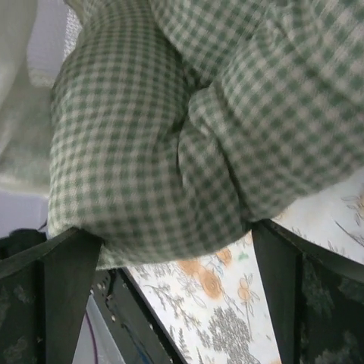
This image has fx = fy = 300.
Please report the distance between the lens and the cushion located at (198, 129). In mm, please. 132
how far is the cushion located at (198, 129) from point (110, 313) in real life
In mm, please. 445
Estimate depth: point (330, 346). In mm, please. 72
